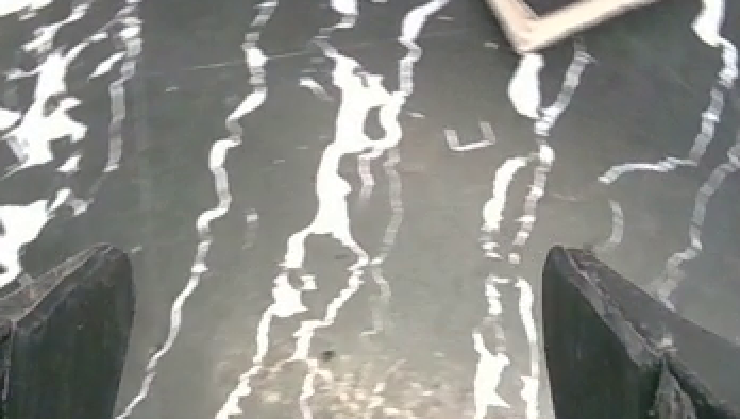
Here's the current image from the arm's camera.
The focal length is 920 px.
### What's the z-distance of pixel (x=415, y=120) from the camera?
12.0 inches

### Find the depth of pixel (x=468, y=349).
11.1 inches

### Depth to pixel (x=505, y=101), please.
12.2 inches

